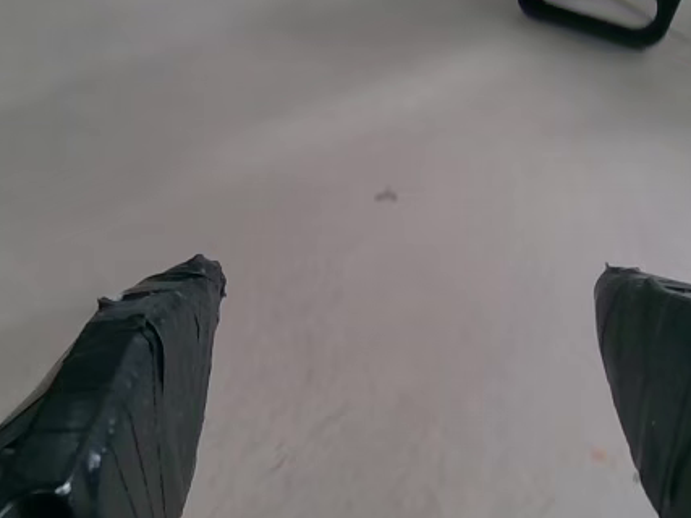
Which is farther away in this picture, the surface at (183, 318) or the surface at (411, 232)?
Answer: the surface at (411, 232)
